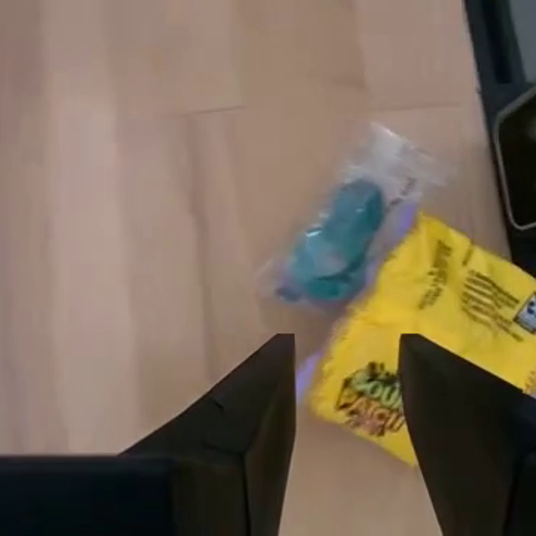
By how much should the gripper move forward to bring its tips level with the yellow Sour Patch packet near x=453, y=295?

Approximately 4.3cm.

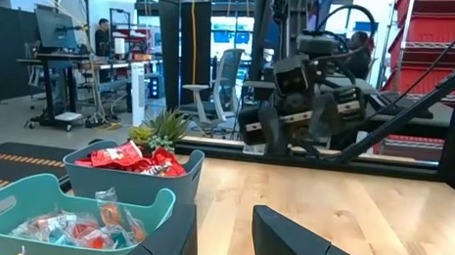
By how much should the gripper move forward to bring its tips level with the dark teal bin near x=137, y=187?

Approximately 30.4cm.

